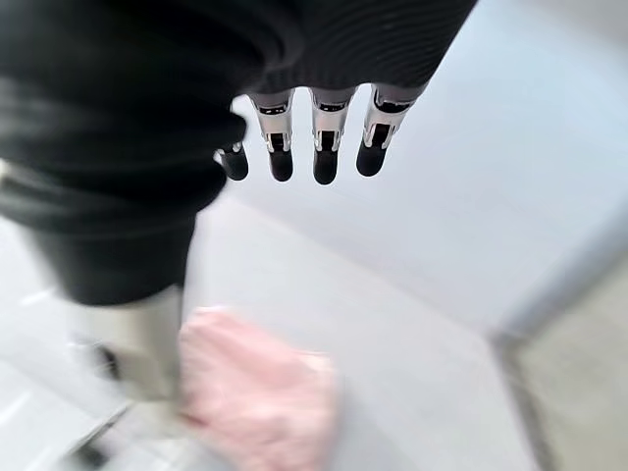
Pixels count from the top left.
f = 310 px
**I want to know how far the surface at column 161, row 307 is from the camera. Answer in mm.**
131

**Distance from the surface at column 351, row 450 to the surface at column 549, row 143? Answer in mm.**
898

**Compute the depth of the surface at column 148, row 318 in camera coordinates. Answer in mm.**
133

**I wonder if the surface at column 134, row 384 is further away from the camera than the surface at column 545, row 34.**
No.

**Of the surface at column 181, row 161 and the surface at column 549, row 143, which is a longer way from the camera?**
surface at column 549, row 143

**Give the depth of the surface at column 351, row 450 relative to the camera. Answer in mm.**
621

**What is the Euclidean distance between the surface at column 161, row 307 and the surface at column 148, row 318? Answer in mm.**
9

